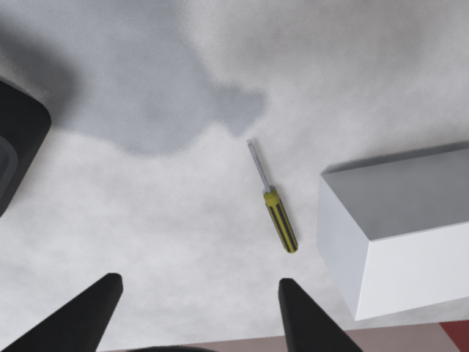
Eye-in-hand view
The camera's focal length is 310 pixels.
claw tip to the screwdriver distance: 5 inches
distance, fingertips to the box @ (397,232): 5 inches
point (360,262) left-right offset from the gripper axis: 4 inches to the right
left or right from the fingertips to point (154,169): left
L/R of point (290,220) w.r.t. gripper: right
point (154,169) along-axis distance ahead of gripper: 4 inches
